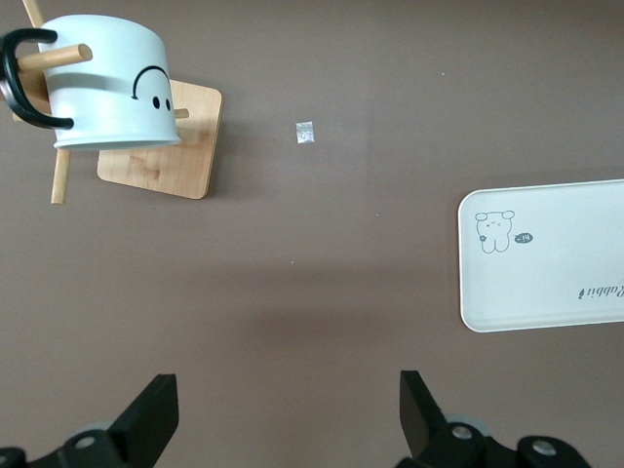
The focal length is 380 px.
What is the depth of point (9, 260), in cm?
57.5
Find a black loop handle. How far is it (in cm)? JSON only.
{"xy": [33, 114], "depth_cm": 25.4}
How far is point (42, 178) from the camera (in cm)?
56.1
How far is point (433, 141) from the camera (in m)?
0.56
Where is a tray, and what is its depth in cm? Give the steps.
Location: (542, 248)
Edges: (537, 187), (548, 326)
Apparent size = sqrt((548 - 537)**2 + (326 - 187)**2) = 139 px
True size ~ 21.9 cm
Distance = focal length * true size / apparent size = 380 * 21.9 / 139 = 59.9 cm
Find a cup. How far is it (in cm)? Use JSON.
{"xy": [111, 102], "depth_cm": 27.1}
